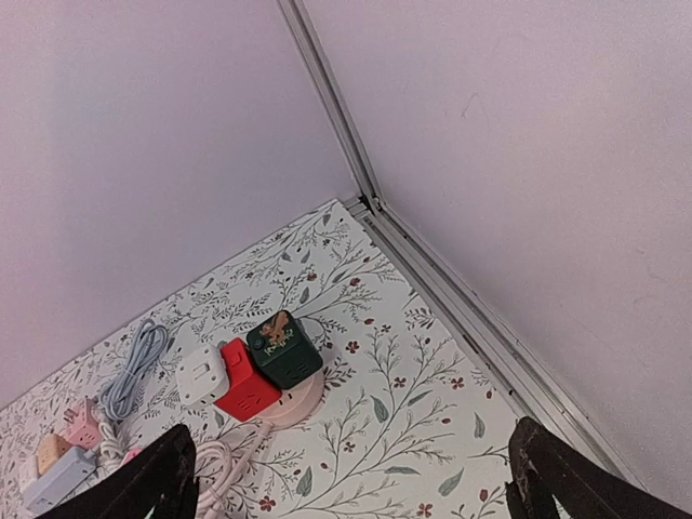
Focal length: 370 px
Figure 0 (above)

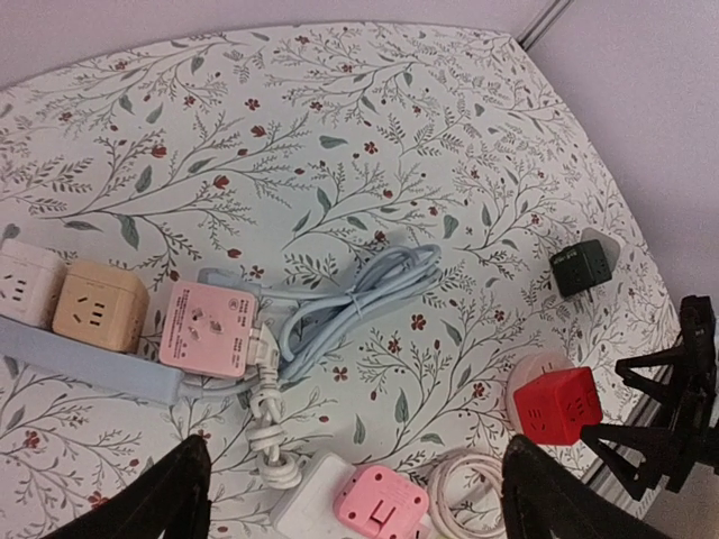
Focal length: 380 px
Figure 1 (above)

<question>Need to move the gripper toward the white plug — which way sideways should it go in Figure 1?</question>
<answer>left</answer>
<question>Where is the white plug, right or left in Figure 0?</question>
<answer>left</answer>
